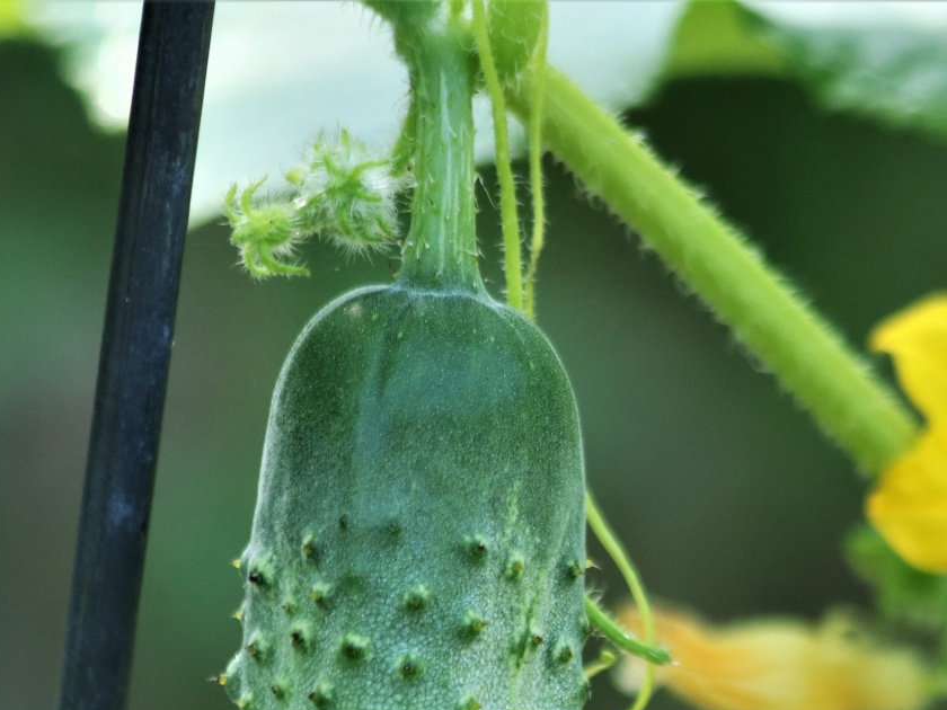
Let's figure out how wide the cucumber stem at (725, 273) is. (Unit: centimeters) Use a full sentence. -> To grasp the cucumber stem at (725, 273), the gripper must open about 0.8 centimeters.
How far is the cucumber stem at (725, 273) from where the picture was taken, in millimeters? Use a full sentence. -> The cucumber stem at (725, 273) appears at a camera distance of 341 millimeters.
